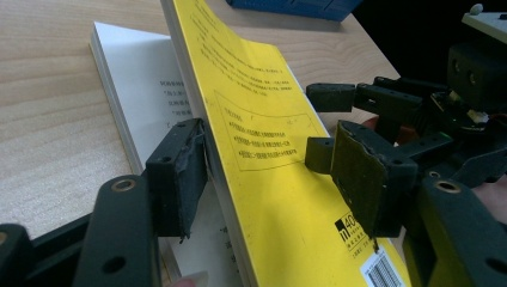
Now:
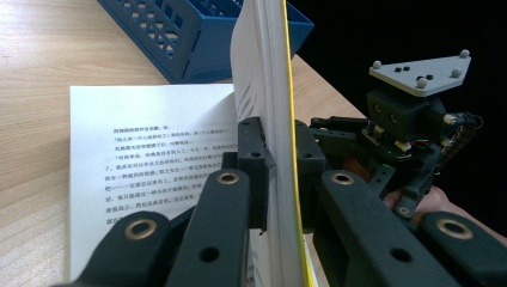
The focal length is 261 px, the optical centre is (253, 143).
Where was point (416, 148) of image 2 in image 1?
moved
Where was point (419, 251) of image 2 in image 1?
on the gripper
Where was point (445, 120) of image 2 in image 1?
out of view
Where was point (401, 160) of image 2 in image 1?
moved
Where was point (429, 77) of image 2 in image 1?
out of view
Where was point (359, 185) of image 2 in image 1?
on the gripper
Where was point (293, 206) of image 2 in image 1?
moved
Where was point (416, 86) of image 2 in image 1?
out of view
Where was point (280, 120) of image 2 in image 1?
moved
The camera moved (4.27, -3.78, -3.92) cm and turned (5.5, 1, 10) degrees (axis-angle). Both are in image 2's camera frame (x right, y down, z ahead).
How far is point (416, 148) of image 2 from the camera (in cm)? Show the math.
In image 1: it moved, so can't triangulate
Depth: about 19.2 cm
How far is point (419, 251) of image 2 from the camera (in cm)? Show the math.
In image 1: it moves with the camera, so can't triangulate
Depth: about 5.0 cm
